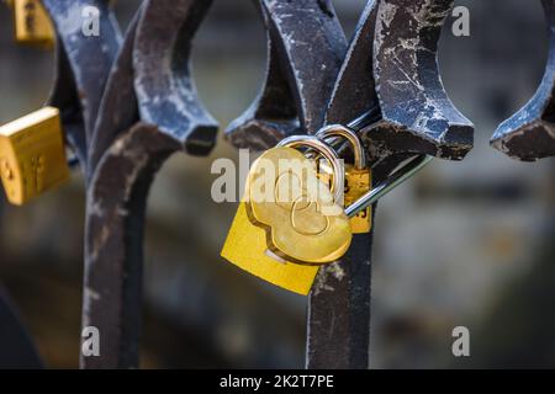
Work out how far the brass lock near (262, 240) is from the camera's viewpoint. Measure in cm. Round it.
58
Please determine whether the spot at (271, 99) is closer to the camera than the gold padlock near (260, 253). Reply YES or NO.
NO
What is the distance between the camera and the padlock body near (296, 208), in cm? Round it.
56
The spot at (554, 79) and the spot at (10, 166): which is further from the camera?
spot at (10, 166)
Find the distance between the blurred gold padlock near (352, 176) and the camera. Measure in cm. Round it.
61
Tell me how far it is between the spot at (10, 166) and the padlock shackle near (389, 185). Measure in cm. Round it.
24
